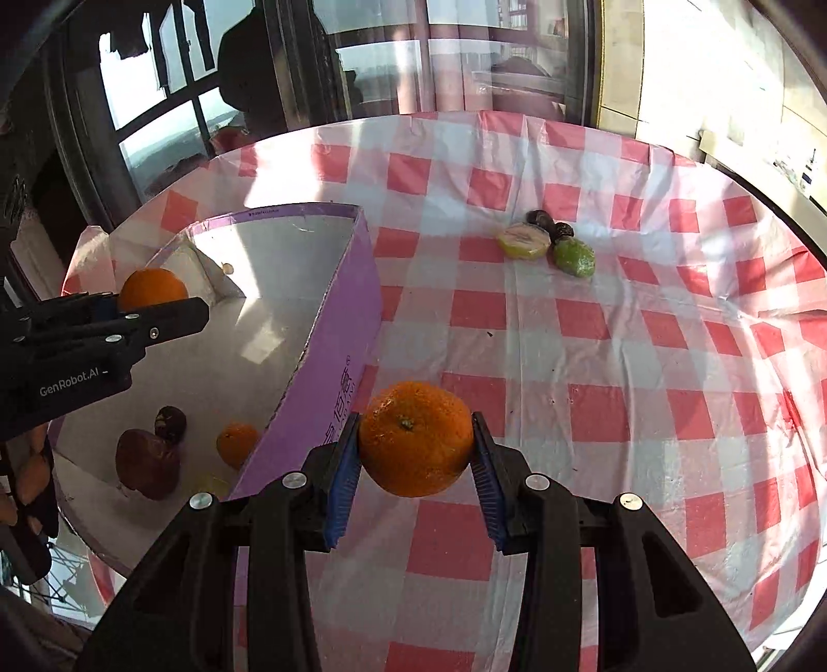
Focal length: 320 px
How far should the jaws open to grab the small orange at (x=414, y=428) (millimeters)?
38mm or so.

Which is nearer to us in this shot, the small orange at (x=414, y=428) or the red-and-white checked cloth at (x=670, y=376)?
Going with the small orange.

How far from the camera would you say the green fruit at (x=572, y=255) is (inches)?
The green fruit at (x=572, y=255) sits about 13in away.

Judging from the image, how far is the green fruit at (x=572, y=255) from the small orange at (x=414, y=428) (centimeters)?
Around 34cm.

